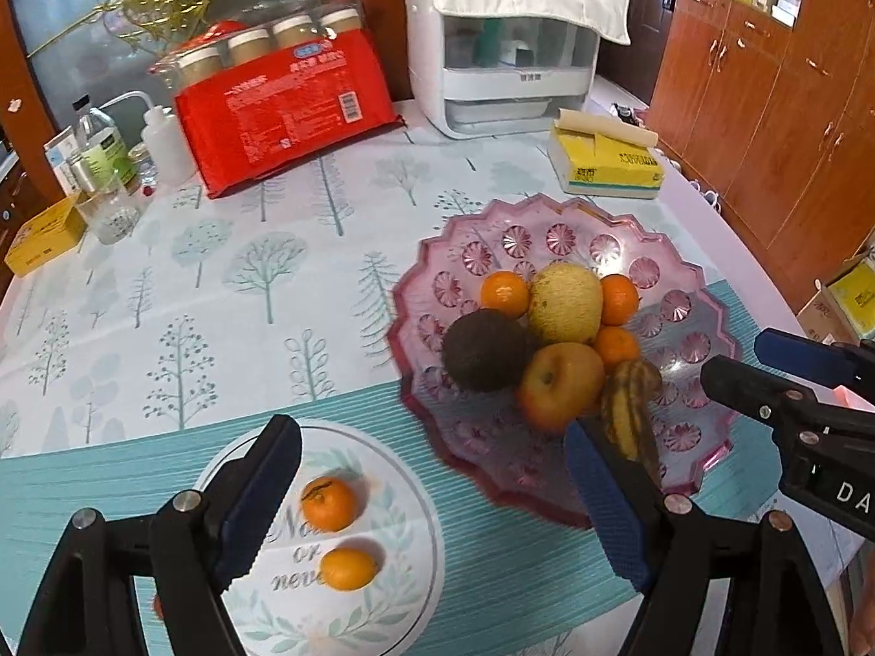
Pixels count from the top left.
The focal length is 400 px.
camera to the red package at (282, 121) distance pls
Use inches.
Estimated at 17.4 inches.
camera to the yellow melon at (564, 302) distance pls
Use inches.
Estimated at 11.0 inches.
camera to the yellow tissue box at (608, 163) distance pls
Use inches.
Estimated at 16.4 inches.
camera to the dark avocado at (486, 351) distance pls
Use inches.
Estimated at 9.9 inches.
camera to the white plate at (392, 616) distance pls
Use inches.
Estimated at 8.3 inches.
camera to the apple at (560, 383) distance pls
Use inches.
Estimated at 9.5 inches.
